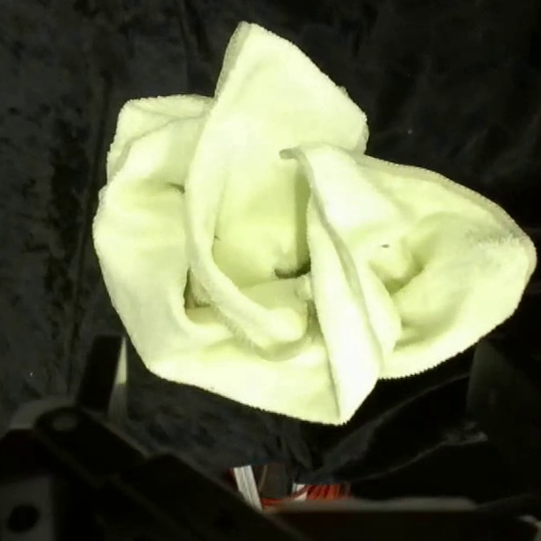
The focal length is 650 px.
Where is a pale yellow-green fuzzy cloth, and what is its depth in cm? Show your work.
Pixel: (315, 268)
Opposite edges: (117, 125), (427, 369)
Size in pixels = √((427 - 117)² + (369 - 125)²) = 395 px
Physical size ≈ 19.3 cm
Distance from the camera = focal length · physical size / size in pixels = 650 · 19.3 / 395 = 31.8 cm
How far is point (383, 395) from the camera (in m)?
0.375
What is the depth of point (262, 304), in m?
0.295
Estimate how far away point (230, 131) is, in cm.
28.7
